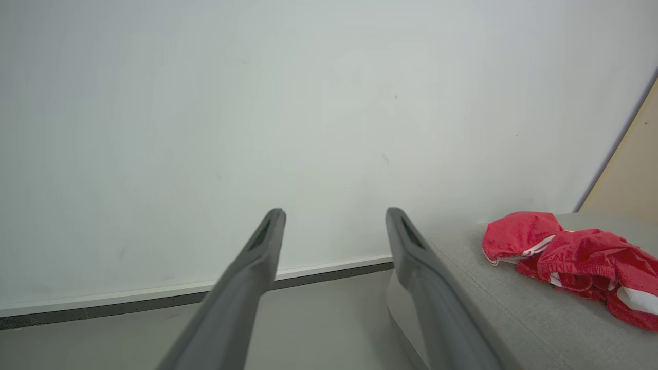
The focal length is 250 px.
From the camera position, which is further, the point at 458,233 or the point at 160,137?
the point at 458,233

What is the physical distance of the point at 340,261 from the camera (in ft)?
2.733

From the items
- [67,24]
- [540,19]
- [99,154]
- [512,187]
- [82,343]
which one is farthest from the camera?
[512,187]

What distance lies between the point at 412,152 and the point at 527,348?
0.515 m

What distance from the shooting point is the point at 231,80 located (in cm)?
47.9

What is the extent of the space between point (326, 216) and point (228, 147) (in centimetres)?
32.1

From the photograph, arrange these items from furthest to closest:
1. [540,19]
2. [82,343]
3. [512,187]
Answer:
[512,187] → [540,19] → [82,343]

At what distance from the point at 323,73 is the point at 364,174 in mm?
284

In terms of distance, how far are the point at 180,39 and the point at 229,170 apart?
0.254m

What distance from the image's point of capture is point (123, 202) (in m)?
0.499

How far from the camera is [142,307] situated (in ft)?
2.031

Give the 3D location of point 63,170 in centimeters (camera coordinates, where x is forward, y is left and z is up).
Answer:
(43.5, 48.8, 4.7)

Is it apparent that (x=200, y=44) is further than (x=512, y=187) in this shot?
No

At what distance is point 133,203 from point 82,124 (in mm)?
170

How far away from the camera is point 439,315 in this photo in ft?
0.207

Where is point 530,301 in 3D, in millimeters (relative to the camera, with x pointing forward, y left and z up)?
(411, -340, -179)

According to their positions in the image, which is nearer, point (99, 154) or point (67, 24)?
point (67, 24)

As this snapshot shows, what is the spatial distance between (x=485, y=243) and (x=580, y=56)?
84.4 centimetres

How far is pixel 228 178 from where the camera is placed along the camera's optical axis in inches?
22.14

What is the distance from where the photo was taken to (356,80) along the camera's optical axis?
57.1 cm

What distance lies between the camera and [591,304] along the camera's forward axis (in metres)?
0.396

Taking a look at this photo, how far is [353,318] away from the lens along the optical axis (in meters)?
0.731

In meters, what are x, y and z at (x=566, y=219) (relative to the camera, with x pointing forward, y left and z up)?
(0.677, -0.665, -0.066)
